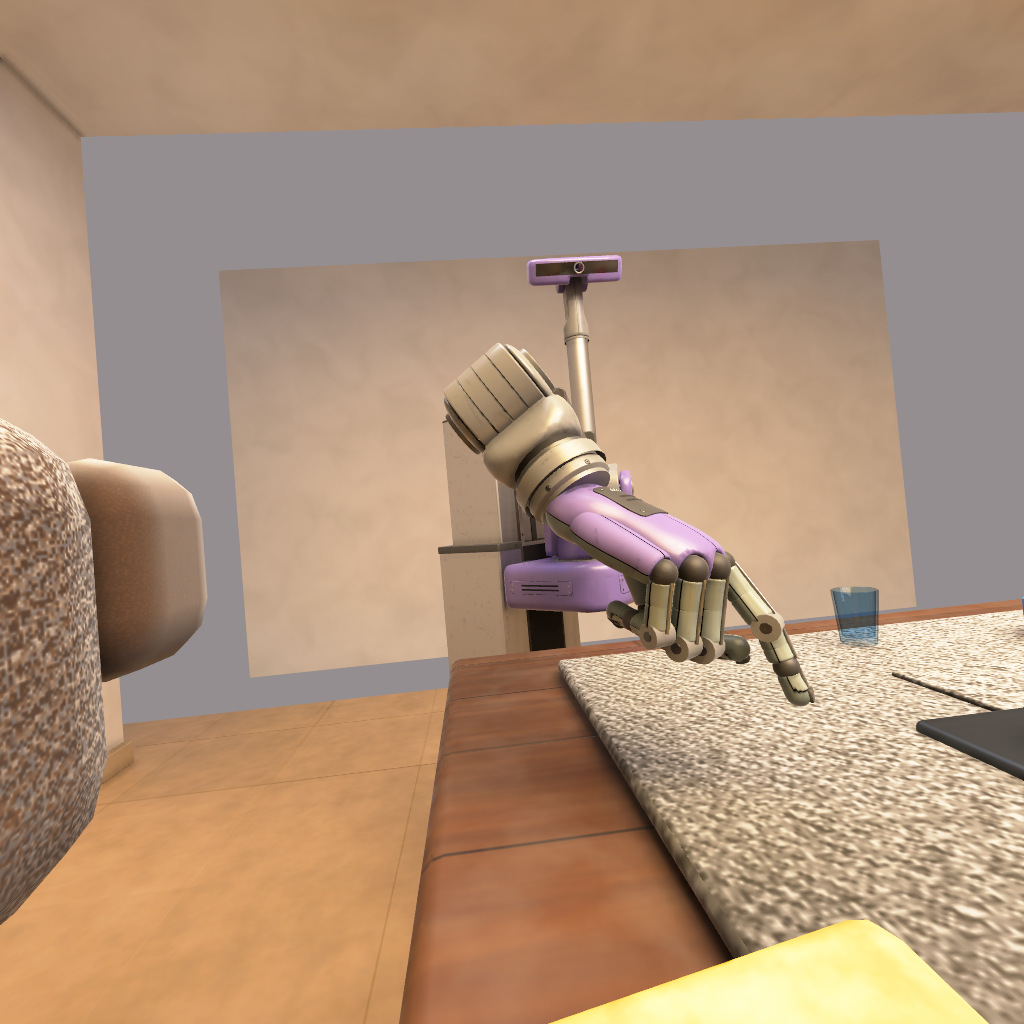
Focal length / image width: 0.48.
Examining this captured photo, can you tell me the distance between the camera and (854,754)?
0.325m

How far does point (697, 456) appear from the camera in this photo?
4.081 m

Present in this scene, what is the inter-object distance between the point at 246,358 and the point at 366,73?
7.194 ft

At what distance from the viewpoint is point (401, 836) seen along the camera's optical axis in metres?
1.646

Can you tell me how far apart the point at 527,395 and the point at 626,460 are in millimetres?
3801

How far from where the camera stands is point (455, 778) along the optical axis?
14.73 inches

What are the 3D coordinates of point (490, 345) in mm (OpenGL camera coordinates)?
(-164, 1274, -3979)

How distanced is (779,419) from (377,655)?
3619 mm

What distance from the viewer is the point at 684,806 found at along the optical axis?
0.284 m

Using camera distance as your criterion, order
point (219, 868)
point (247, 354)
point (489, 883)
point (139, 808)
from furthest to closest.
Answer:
point (247, 354), point (139, 808), point (219, 868), point (489, 883)

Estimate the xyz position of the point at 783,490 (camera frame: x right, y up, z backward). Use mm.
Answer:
(2155, 171, -4128)

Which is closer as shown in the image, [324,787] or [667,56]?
[324,787]

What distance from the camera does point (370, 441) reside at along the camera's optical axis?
388.9 centimetres

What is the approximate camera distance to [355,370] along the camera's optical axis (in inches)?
153.35

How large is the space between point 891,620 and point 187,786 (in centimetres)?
252.1

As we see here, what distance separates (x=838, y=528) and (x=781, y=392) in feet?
3.866

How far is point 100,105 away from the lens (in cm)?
231.7

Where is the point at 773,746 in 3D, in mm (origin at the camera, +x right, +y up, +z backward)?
(173, -155, -345)

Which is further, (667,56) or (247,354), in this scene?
(247,354)

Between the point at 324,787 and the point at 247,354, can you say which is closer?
the point at 324,787

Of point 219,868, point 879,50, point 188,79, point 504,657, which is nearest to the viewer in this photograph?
point 504,657

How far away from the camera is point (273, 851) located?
5.334 feet

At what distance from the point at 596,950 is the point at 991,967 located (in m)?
0.136
